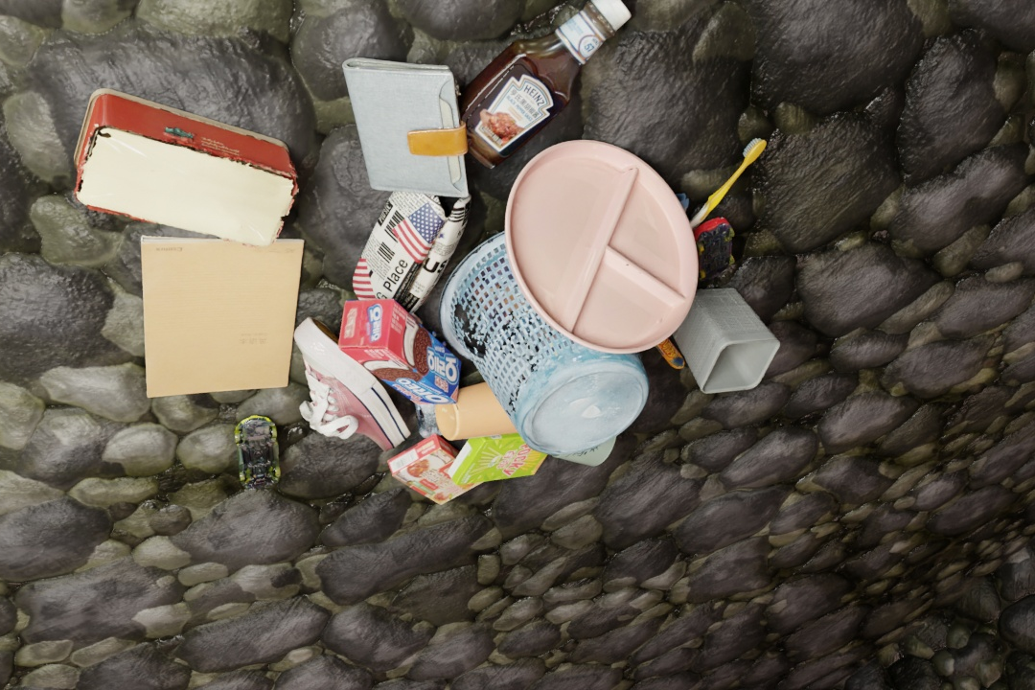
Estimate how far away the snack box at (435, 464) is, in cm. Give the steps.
Opposite edges: (394, 477), (453, 446)
True span ≈ 9.1 cm
Span in pixels = sqrt((453 - 394)^2 + (477 - 446)^2) = 67 px
Focal length ≈ 880 px
Depth = focal length * true span / span in pixels = 880 * 9.1 / 67 = 119.5 cm
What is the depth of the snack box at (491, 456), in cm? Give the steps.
Opposite edges: (447, 470), (546, 454)
True span ≈ 13.7 cm
Span in pixels = sqrt((546 - 447)^2 + (470 - 454)^2) = 100 px
Depth = focal length * true span / span in pixels = 880 * 13.7 / 100 = 120.6 cm
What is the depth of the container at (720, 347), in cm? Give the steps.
Opposite edges: (693, 301), (760, 382)
True span ≈ 13.7 cm
Span in pixels = sqrt((760 - 693)^2 + (382 - 301)^2) = 105 px
Depth = focal length * true span / span in pixels = 880 * 13.7 / 105 = 114.8 cm
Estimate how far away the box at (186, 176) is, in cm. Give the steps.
Opposite edges: (77, 141), (293, 202)
True span ≈ 19.4 cm
Span in pixels = sqrt((293 - 77)^2 + (202 - 141)^2) = 224 px
Depth = focal length * true span / span in pixels = 880 * 19.4 / 224 = 76.2 cm
